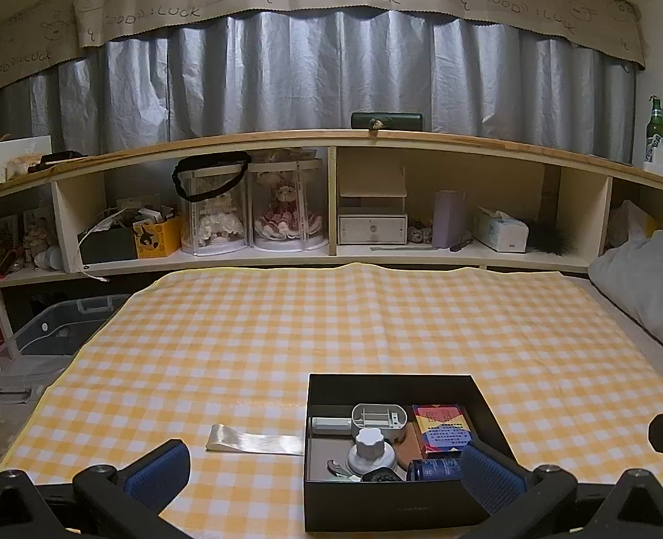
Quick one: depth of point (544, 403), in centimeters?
The depth is 49 cm.
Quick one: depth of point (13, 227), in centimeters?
The depth is 111 cm.
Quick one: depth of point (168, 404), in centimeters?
The depth is 48 cm.
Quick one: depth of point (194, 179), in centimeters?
The depth is 92 cm.
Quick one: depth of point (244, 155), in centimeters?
The depth is 97 cm.
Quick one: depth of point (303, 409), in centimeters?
The depth is 49 cm.
